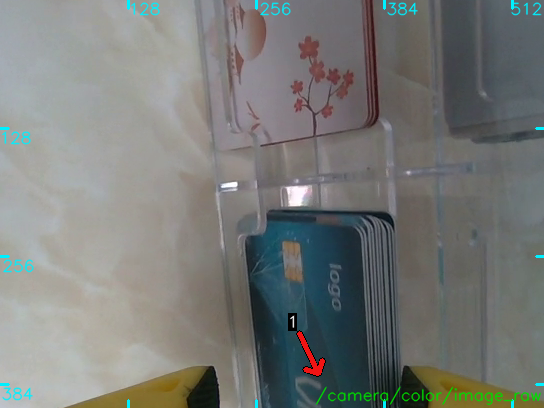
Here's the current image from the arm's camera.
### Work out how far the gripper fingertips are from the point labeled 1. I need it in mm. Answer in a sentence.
The gap from the gripper tips to the point labeled 1 is around 11 millimeters.

